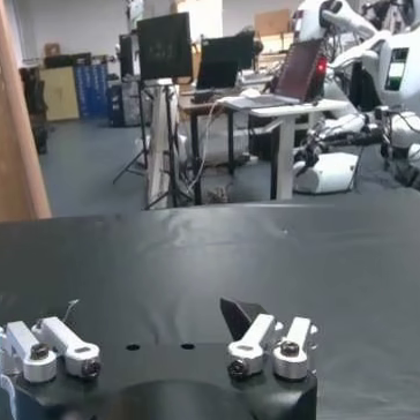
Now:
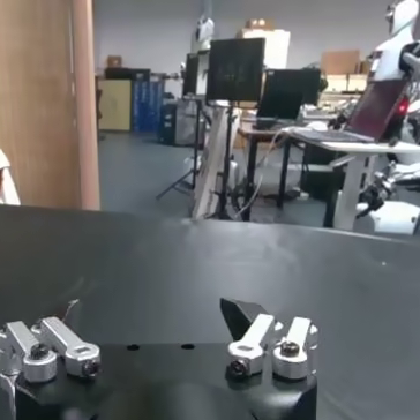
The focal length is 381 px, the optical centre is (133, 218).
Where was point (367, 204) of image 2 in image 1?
[304, 162]
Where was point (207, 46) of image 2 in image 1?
[135, 26]
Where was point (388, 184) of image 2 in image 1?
[320, 140]
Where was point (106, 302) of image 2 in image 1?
[22, 318]
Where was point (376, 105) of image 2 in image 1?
[299, 67]
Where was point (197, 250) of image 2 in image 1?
[115, 248]
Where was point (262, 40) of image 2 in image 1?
[186, 15]
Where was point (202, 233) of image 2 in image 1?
[122, 229]
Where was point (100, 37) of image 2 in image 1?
[34, 26]
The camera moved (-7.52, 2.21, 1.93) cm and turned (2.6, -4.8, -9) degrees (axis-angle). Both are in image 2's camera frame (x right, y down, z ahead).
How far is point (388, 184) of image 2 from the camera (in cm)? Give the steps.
Match in image 1: (320, 140)
Lens distortion: small
With the camera's turn undone = (320, 140) rotated by (-2.6, 4.8, 9) degrees = (369, 188)
Parallax in x = 369 − 388 = -19 px
Pixels from centre = 369 − 133 = 236 px
Depth = (focal length × move right − pixels from centre × move ahead) / parallax = (381 × (-7.52) − 236 × 1.93) / (-19) = (-2865.12 − 455.48) / (-19) = -3320.6 / (-19) = 174.8 cm
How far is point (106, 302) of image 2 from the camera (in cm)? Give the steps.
Match in image 1: (22, 318)
Lens distortion: small
With the camera's turn undone = (22, 318) rotated by (-2.6, 4.8, 9) degrees = (39, 318)
Parallax in x = 39 − 106 = -67 px
Pixels from centre = 39 − 133 = -94 px
Depth = (focal length × move right − pixels from centre × move ahead) / parallax = (381 × (-7.52) − (-94) × 1.93) / (-67) = (-2865.12 − (-181.42)) / (-67) = -2683.7 / (-67) = 40.1 cm
